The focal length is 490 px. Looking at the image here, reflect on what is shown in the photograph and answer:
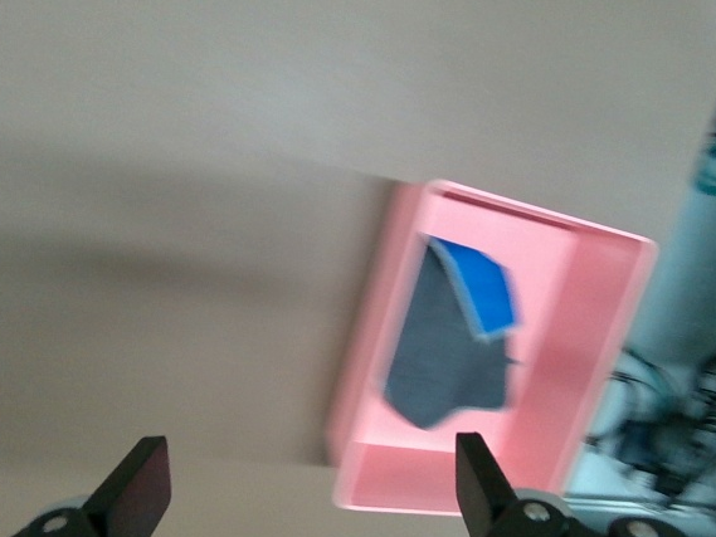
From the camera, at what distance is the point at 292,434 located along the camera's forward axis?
545mm

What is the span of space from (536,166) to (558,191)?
0.134ft

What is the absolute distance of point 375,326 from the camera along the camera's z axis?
1.483 feet

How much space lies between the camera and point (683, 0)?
20.30 inches

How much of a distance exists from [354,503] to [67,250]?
0.359 meters

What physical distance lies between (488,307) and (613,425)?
1.195 metres

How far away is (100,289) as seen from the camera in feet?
1.487

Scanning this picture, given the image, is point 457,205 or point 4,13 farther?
point 457,205

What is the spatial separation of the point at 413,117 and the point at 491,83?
89mm

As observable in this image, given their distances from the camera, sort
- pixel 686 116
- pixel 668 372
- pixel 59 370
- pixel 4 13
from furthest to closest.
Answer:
pixel 668 372 > pixel 686 116 > pixel 59 370 > pixel 4 13

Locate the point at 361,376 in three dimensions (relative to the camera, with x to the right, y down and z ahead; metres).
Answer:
(0.003, 0.101, 0.457)

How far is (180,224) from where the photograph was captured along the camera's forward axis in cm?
45.6

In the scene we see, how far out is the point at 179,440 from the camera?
1.687 ft

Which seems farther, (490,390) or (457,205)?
(490,390)

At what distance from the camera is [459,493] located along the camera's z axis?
14.7 cm

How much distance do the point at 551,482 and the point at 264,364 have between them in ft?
1.104

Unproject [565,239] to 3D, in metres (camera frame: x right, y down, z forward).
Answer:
(0.236, -0.033, 0.557)

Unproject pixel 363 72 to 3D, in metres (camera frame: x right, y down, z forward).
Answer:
(0.005, -0.186, 0.458)

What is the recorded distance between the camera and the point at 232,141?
0.447m

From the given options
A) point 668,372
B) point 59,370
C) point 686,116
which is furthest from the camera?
point 668,372

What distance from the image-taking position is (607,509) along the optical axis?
1.558 meters

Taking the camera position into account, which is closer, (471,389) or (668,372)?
(471,389)

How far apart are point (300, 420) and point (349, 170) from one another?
0.279m
